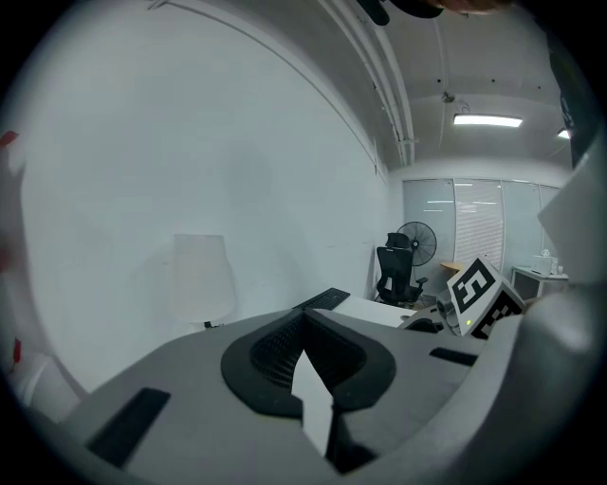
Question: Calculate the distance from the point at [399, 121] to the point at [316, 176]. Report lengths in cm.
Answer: 191.5 centimeters

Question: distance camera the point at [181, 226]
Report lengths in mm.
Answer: 323 millimeters

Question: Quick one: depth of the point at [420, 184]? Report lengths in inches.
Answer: 91.6 inches

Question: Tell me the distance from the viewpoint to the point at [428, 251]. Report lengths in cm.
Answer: 197.9 centimeters

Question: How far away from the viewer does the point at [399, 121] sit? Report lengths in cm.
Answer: 139.9 centimeters

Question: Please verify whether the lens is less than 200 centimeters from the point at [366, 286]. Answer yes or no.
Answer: yes

